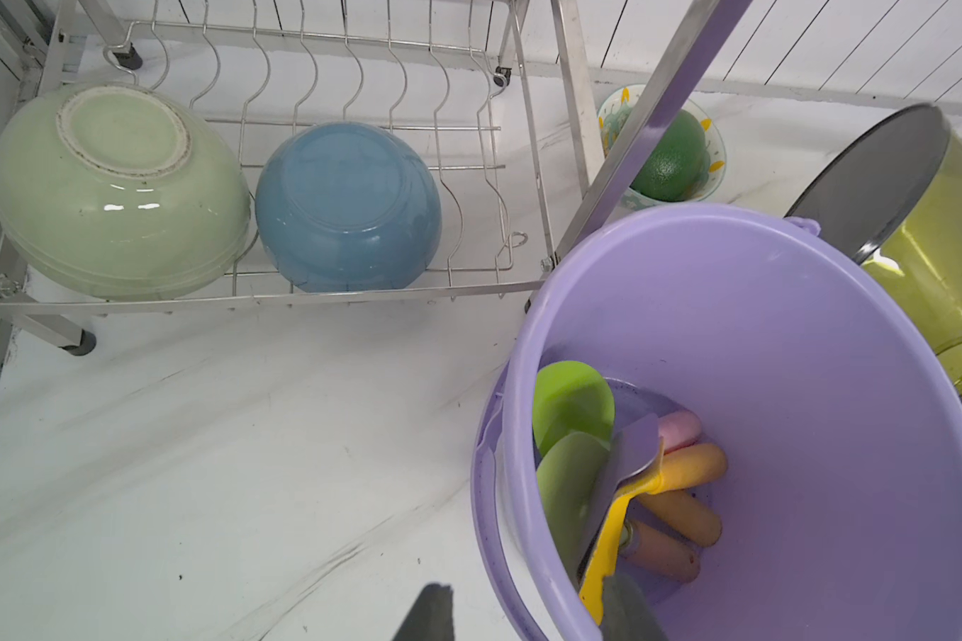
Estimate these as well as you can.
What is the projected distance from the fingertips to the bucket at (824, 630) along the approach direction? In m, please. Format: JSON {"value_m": 0.082}
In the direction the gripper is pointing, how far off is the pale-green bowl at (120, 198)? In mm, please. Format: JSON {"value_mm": 163}
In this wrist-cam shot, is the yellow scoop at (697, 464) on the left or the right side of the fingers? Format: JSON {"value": "right"}
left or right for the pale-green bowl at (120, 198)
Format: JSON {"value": "left"}
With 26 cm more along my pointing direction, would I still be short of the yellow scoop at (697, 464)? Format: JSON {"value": false}
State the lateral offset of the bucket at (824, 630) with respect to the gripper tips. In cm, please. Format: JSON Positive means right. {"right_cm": 15.1}
